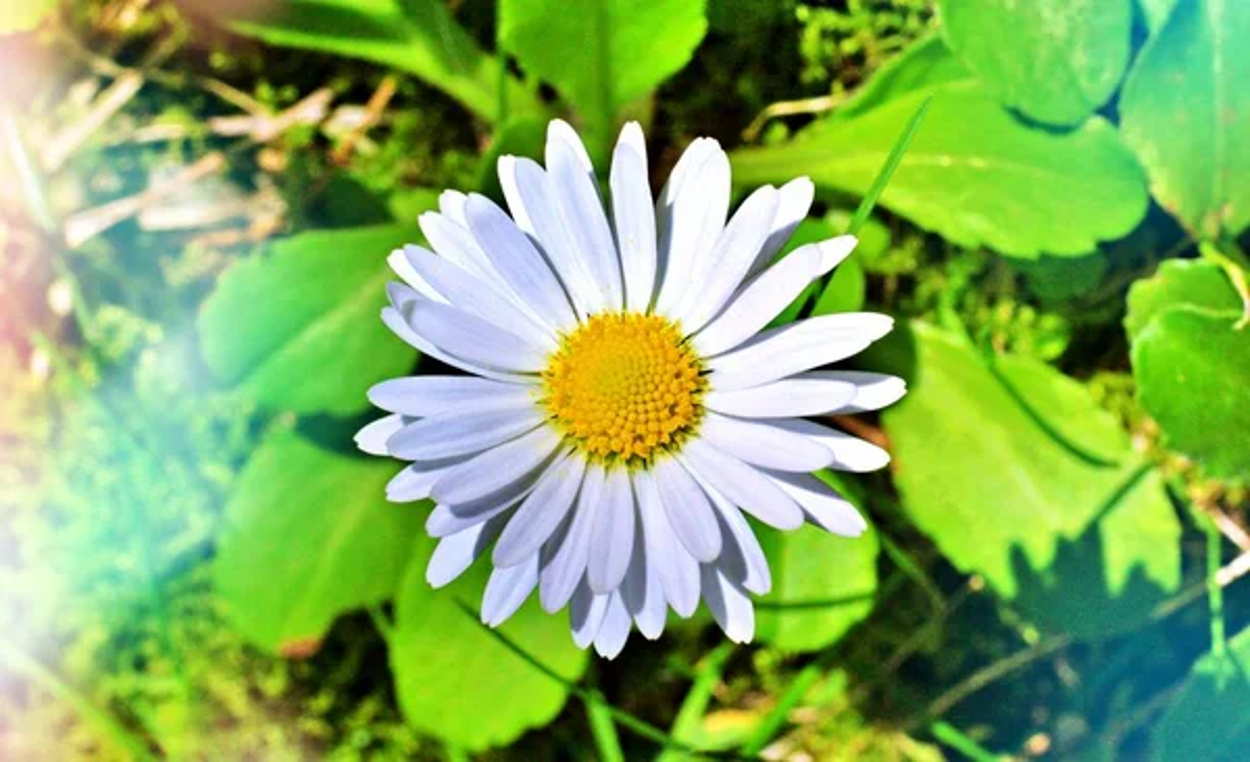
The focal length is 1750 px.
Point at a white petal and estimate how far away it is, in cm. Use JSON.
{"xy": [796, 348], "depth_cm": 8.2}
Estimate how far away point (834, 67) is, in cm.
11.6
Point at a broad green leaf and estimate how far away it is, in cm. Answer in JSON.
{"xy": [973, 173], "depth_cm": 10.4}
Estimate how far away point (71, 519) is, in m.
0.12
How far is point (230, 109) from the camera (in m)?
0.12
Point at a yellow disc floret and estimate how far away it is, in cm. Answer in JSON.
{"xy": [623, 388], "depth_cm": 8.7}
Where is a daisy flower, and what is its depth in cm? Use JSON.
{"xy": [619, 388], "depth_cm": 8.7}
